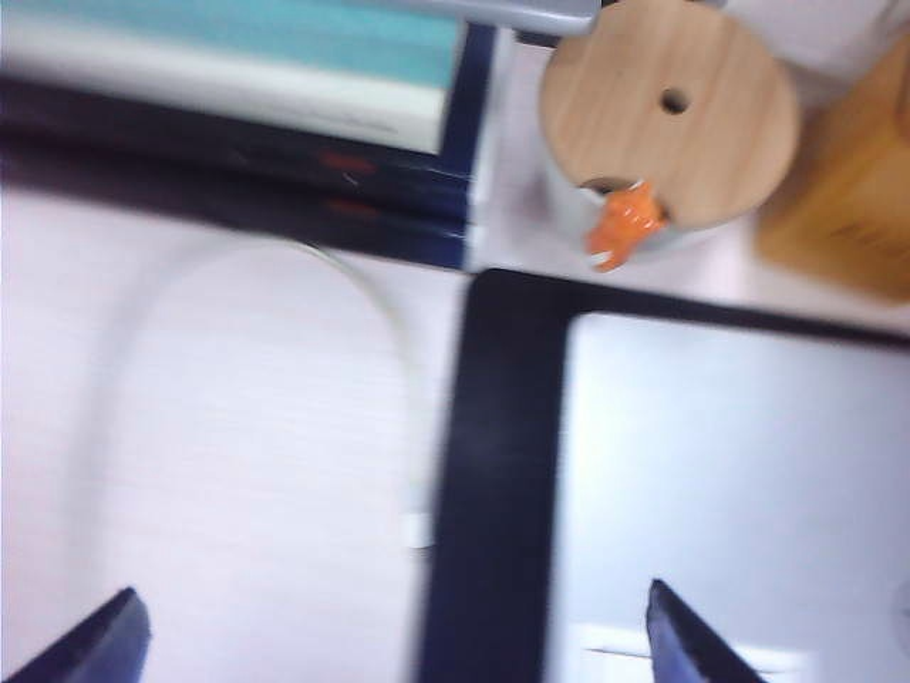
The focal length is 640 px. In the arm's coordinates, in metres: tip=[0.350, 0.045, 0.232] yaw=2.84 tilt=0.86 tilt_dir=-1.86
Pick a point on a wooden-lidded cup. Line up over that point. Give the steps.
Wooden-lidded cup: at (668, 106)
Spot straight below the gripper: (452, 564)
Error right in the image ≈ 0.086 m
Error up in the image ≈ 0.180 m
Image right, in the arm's axes = (cos(yaw), sin(yaw)) = (cos(2.84), sin(2.84)) = (-0.955, 0.297)
Image up, in the arm's axes = (-sin(yaw), cos(yaw)) = (-0.297, -0.955)
Move = error right × image right + error up × image up = 0.086 × (-0.955, 0.297) + 0.180 × (-0.297, -0.955) = (-0.136, -0.146) m
Target = tip + move = (0.350, 0.045) + (-0.136, -0.146) = (0.214, -0.101) m
Length of the move = √((-0.136)² + (-0.146)²) = 0.200 m
Lined up before moving (within 0.02 m)? 0.200 ≥ 0.02, so no
